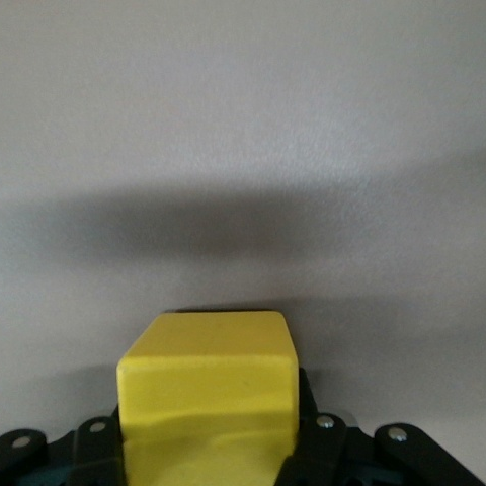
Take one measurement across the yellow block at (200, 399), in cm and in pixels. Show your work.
Real span ≈ 5.1 cm
Edges: (119, 401), (297, 397)
Span in the image = √((297 − 119)² + (401 − 397)²) = 178 px
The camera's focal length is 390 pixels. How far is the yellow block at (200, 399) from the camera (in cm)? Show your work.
Distance from the camera = focal length × real span ÷ span in the image = 390 × 5.1 ÷ 178 = 11.2 cm
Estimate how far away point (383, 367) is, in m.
0.162
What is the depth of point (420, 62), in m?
0.152
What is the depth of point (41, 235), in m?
0.163
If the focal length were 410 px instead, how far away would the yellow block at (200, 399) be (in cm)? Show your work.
Distance from the camera = focal length × real span ÷ span in the image = 410 × 5.1 ÷ 178 = 11.7 cm
